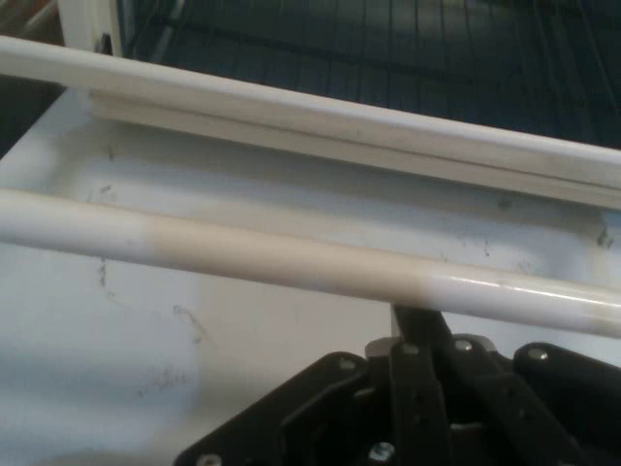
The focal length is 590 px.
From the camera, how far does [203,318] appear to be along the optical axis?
363 mm

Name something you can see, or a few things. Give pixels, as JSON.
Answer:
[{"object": "dark wire rack", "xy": [437, 49]}, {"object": "handle", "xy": [292, 256]}]

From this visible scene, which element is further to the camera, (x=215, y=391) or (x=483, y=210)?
(x=483, y=210)

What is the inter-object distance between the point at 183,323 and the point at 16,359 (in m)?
0.092

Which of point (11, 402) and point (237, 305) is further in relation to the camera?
point (237, 305)

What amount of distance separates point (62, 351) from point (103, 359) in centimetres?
2.3

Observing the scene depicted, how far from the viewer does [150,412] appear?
324 millimetres

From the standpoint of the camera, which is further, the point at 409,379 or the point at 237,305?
the point at 237,305

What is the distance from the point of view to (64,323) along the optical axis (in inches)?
13.62

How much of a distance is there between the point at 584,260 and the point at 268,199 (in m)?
0.242

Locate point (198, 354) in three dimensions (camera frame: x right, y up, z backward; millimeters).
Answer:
(-67, -73, -348)

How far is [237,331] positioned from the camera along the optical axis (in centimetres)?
36.2

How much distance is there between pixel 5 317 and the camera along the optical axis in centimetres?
34.2

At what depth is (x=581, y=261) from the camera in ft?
1.457

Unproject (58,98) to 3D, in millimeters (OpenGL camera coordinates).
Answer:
(-193, 102, -453)

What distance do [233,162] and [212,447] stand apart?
0.357 metres

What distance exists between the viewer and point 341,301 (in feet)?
1.273

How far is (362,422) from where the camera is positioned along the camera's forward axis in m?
0.131
